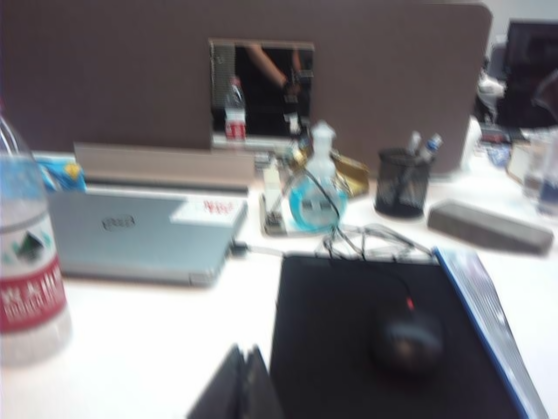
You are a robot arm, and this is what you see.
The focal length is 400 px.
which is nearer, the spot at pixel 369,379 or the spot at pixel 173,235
spot at pixel 369,379
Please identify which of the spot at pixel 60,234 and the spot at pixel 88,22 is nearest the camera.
spot at pixel 60,234
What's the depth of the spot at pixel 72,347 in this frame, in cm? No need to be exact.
35
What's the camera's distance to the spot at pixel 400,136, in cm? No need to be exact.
79
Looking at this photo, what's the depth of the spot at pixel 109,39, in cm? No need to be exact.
76
